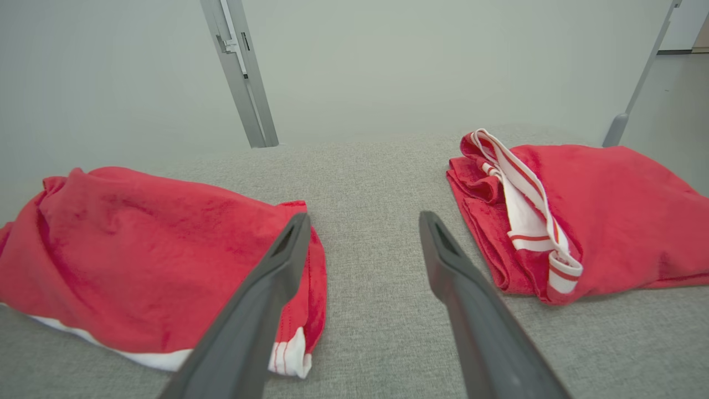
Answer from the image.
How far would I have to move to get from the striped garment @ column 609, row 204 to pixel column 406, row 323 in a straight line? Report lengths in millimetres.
It's about 187mm.

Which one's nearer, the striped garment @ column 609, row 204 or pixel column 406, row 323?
That would be pixel column 406, row 323.

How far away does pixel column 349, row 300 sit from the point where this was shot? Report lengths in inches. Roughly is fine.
Maybe 7in.

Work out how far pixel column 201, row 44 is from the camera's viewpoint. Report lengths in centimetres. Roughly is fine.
Somewhere near 59cm.

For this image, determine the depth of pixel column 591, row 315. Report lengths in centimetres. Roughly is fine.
Its depth is about 17cm.

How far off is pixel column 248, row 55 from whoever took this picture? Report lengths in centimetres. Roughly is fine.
Pixel column 248, row 55 sits about 61cm away.

